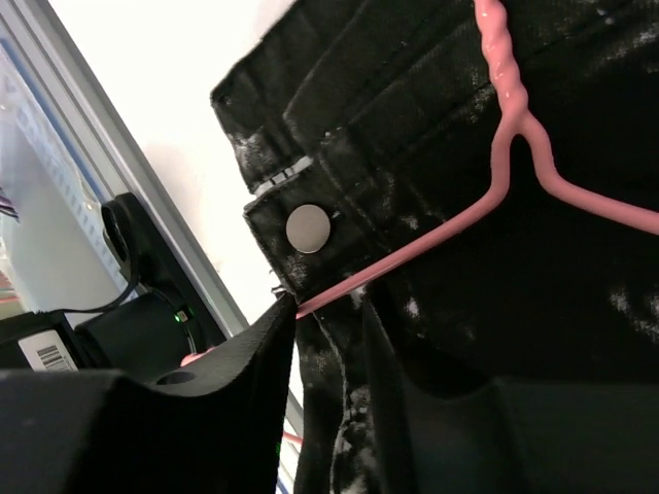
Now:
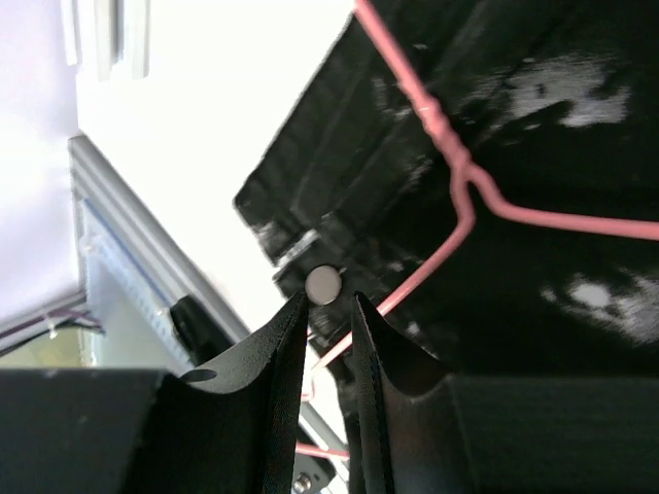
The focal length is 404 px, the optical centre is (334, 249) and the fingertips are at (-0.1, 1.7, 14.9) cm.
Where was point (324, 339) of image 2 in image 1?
[299, 294]
